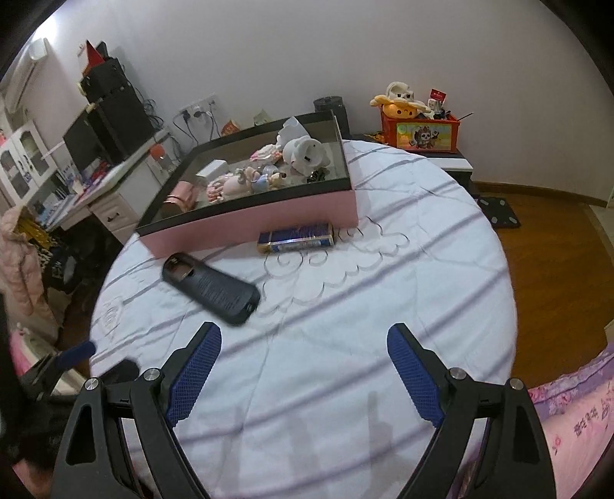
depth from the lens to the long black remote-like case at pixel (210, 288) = 22.7 cm
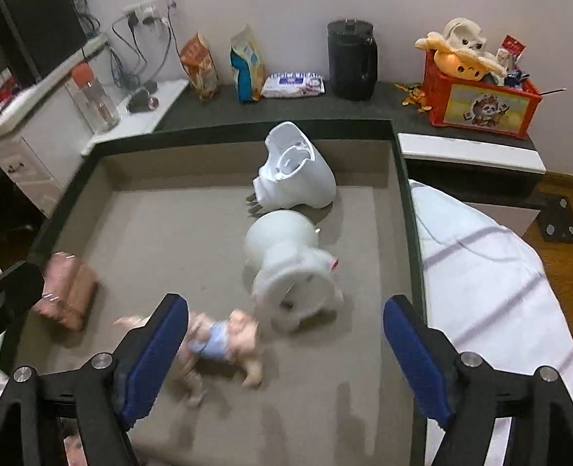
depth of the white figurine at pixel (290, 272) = 15.2 cm
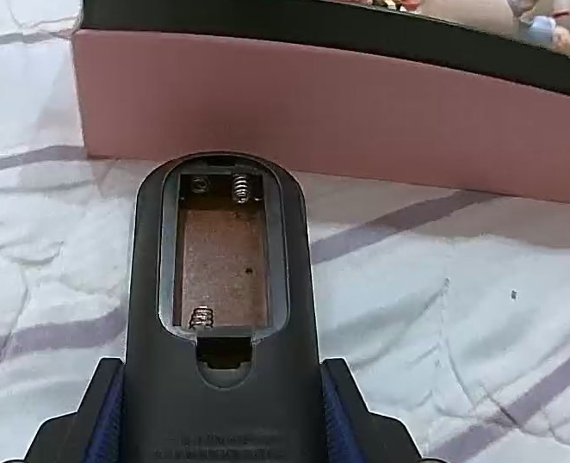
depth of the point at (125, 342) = 11.9 cm
